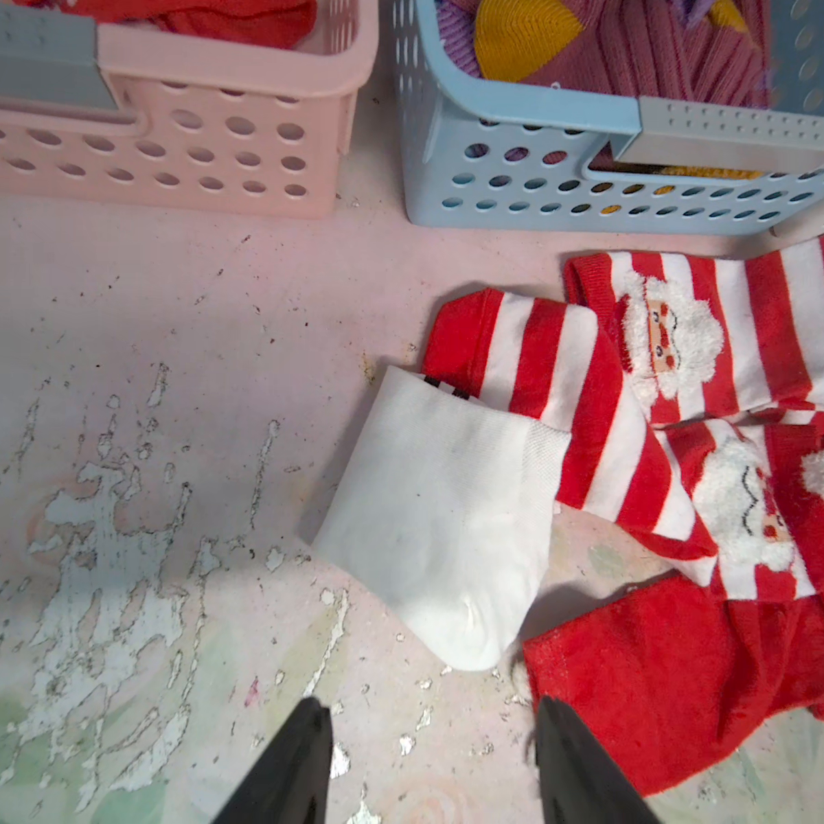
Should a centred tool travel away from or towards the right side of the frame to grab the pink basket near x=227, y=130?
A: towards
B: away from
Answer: B
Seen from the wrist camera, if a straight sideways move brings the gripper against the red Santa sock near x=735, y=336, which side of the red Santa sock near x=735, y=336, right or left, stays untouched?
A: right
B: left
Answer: A
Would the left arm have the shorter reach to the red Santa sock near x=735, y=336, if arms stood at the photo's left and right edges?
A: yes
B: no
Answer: B
